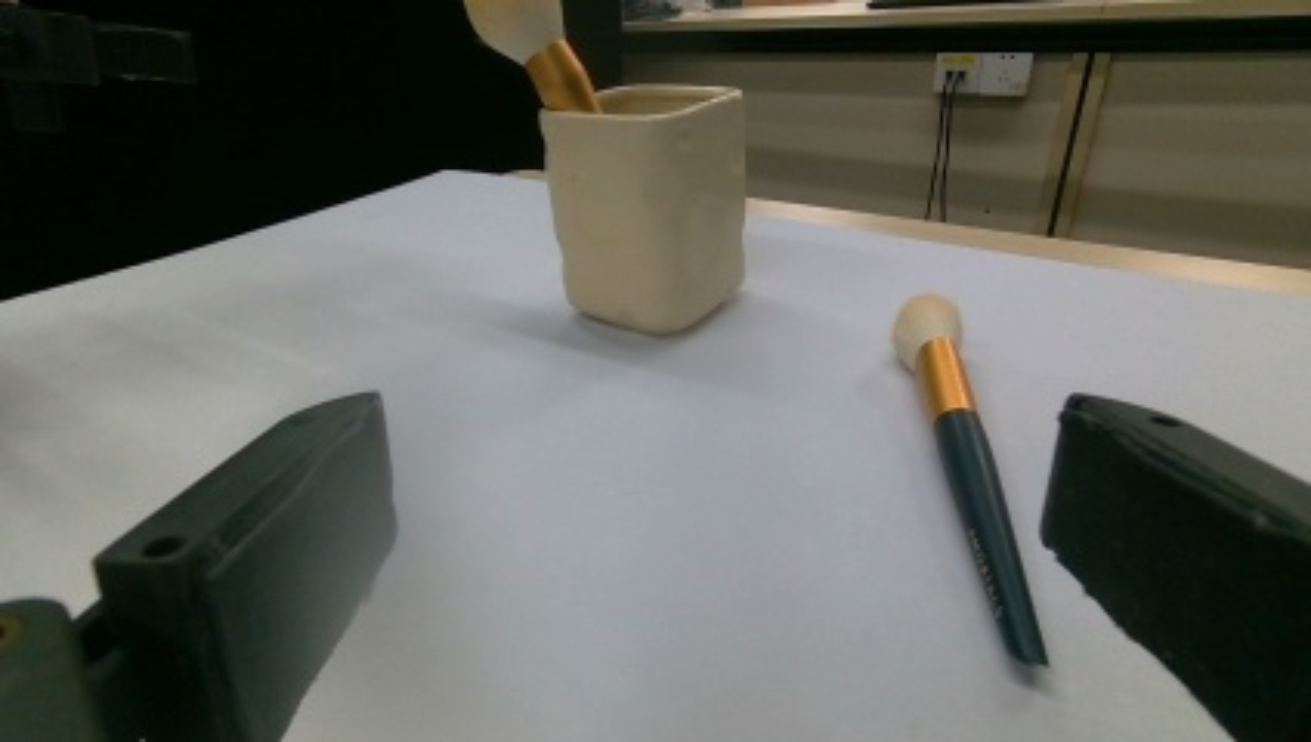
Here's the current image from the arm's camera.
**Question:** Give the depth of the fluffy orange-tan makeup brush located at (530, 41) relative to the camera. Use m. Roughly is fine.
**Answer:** 0.30 m

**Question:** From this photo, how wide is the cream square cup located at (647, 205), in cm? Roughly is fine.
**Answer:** 10 cm

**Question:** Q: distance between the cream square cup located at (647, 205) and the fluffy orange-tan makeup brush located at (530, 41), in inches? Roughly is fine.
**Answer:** 4 in

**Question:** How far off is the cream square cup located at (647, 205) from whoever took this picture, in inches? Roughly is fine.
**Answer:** 12 in

